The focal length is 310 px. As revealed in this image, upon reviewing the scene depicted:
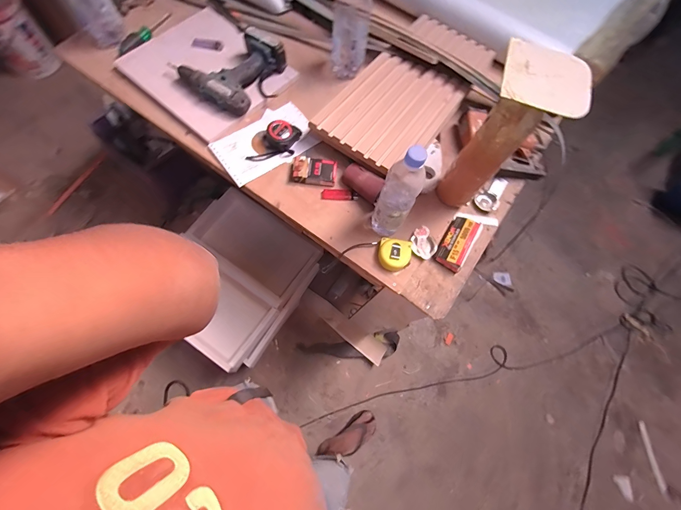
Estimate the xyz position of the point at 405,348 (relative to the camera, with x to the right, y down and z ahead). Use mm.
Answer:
(278, 403, 1349)

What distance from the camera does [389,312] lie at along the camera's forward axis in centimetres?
133.4

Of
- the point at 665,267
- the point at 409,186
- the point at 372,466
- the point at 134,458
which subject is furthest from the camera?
the point at 665,267

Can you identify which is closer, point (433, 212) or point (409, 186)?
point (409, 186)

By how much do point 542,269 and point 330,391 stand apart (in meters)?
1.191

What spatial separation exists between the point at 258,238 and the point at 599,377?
1.583m

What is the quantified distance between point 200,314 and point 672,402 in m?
2.084

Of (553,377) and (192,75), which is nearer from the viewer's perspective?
(192,75)

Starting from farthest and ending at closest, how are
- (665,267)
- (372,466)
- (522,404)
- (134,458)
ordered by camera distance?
1. (665,267)
2. (522,404)
3. (372,466)
4. (134,458)

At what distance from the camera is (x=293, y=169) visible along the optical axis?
0.702 metres

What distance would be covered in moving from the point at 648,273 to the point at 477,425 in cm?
115.8

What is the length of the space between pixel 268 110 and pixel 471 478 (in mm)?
1452

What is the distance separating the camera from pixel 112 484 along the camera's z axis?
0.561ft

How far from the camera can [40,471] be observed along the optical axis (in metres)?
0.155

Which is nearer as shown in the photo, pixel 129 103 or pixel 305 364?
pixel 129 103

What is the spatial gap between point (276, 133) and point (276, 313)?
0.670 metres

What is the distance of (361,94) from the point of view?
2.433 ft

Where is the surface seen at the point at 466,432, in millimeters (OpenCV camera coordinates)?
(506, 715, 1263)

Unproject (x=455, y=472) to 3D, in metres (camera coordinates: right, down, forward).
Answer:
(0.441, 0.838, 1.206)

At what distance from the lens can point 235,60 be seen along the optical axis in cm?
79.8

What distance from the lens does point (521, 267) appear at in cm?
157.0

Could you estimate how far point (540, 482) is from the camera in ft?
3.919

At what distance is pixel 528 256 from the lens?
5.187 feet
